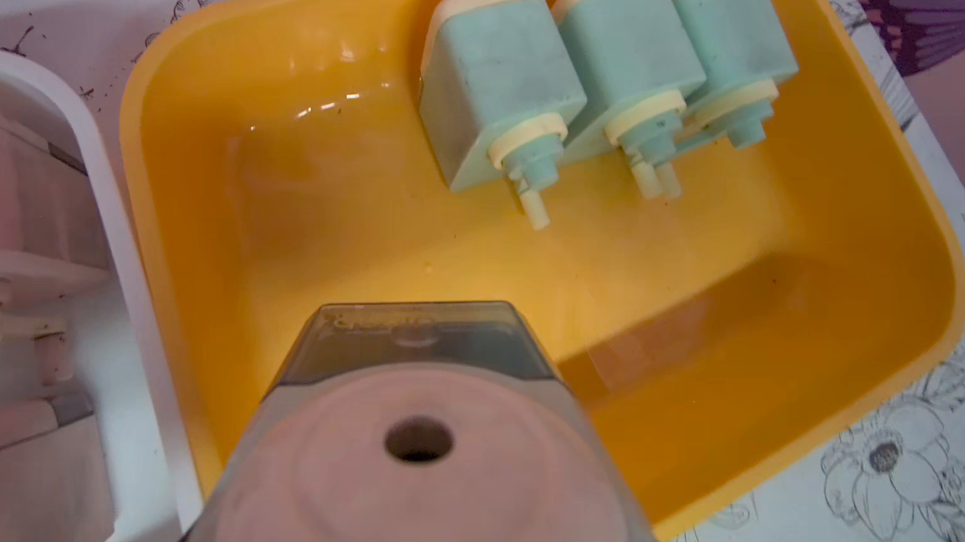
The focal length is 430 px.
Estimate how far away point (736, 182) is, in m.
0.268
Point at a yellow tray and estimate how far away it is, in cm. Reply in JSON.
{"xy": [731, 314], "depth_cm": 25.1}
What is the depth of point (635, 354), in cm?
23.9
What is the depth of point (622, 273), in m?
0.247
